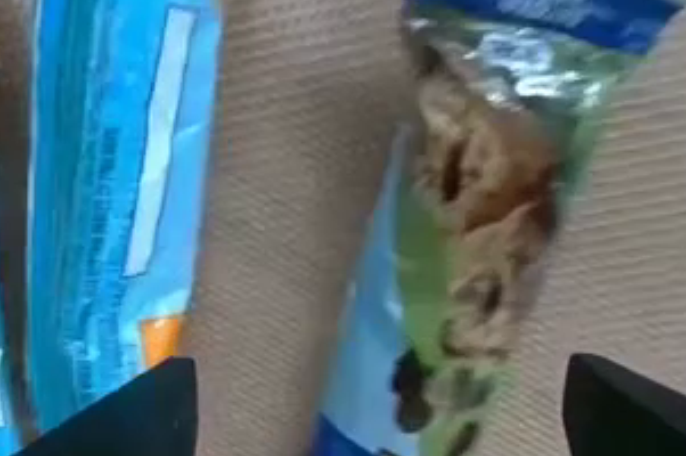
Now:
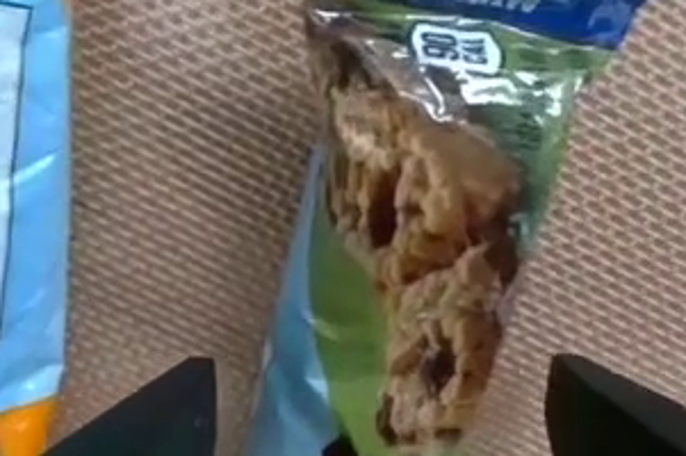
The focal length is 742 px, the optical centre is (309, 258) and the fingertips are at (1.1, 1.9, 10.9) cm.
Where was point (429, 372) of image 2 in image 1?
[482, 303]
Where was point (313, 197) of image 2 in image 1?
[399, 161]
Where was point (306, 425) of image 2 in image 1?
[382, 340]
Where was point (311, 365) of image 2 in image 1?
[389, 291]
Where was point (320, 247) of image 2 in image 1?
[402, 199]
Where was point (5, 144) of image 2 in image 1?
[171, 111]
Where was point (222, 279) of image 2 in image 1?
[319, 223]
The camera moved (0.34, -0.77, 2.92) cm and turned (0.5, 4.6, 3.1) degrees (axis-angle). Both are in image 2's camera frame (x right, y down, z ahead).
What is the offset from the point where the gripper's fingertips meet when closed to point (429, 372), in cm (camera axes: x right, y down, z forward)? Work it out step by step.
In image 1: (482, 303)
Lens distortion: small
Without the rotation = (482, 303) rotated by (-0.5, -4.6, -3.1) degrees = (423, 301)
Parallax in y = 301 − 372 = -71 px
Pixels from centre = 301 − 258 = 43 px
Depth = (focal length × move down − pixels from centre × move ahead) ÷ parallax = (742 × (-0.77) − 43 × 2.92) ÷ (-71) = (-571.34 − 125.56) ÷ (-71) = -696.9 ÷ (-71) = 9.8 cm
Right of the camera = (x − centre x) × depth ÷ focal length = (429 − 309) × 9.8 ÷ 742 = 1.6 cm
Down from the camera = (y − centre y) × depth ÷ focal length = (372 − 258) × 9.8 ÷ 742 = 1.5 cm
Offset = (right, down, depth) − fingertips = (1.6, 1.5, 9.8) − (1.1, 1.9, 10.9) = (0.5, -0.4, -1.1) cm
Between the fingers? yes
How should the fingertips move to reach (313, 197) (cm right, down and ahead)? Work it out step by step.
In image 1: (399, 161)
Lens distortion: small
Without the rotation = (399, 161) rotated by (-0.5, -4.6, -3.1) degrees = (334, 165)
Parallax in y = 165 − 197 = -32 px
Pixels from centre = 165 − 258 = -93 px
Depth = (focal length × move down − pixels from centre × move ahead) ÷ parallax = (742 × (-0.77) − (-93) × 2.92) ÷ (-32) = (-571.34 − (-271.56)) ÷ (-32) = -299.78 ÷ (-32) = 9.4 cm
Right of the camera = (x − centre x) × depth ÷ focal length = (313 − 309) × 9.4 ÷ 742 = 0.1 cm
Down from the camera = (y − centre y) × depth ÷ focal length = (197 − 258) × 9.4 ÷ 742 = -0.8 cm
Offset = (right, down, depth) − fingertips = (0.1, -0.8, 9.4) − (1.1, 1.9, 10.9) = (-1.0, -2.7, -1.5) cm
Between the fingers? no
